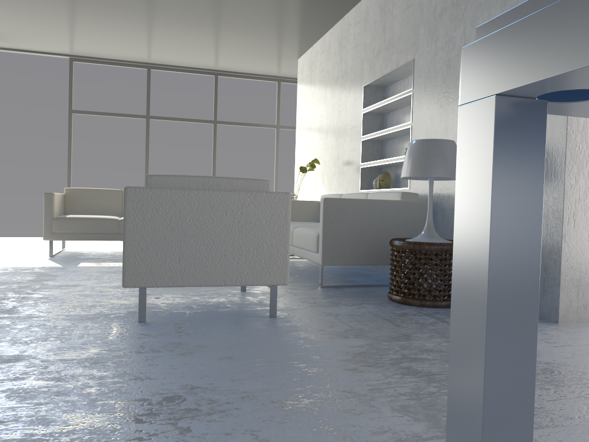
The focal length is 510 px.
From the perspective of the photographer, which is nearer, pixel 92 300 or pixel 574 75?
pixel 574 75

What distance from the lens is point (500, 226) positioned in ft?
2.72

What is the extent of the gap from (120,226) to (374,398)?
3.91 meters

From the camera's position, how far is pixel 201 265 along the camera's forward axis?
2.28 metres

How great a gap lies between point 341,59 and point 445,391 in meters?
4.38

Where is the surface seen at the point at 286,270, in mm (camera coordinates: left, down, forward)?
(39, 231, 2397)

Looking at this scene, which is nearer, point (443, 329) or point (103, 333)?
point (103, 333)

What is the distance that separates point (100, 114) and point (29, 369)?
6.18m

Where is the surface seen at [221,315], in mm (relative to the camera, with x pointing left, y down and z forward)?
(348, 449, 2437)

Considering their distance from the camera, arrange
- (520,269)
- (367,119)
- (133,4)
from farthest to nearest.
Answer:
(133,4), (367,119), (520,269)

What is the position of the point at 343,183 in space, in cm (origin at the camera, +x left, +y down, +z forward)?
(-49, -38, 519)

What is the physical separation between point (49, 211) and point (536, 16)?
15.5 ft

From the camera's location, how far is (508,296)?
84 cm

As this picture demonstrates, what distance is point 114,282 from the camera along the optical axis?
3.30 m

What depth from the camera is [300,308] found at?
2.64 metres

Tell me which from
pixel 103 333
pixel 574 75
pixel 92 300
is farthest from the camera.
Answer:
pixel 92 300

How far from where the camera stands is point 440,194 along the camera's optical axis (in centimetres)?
347

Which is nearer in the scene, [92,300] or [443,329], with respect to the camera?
[443,329]

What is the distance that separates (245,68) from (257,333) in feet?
19.4

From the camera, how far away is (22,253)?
490 cm

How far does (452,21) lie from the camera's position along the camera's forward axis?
338 centimetres

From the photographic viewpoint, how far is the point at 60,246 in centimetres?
581

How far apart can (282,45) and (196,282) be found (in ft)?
15.4
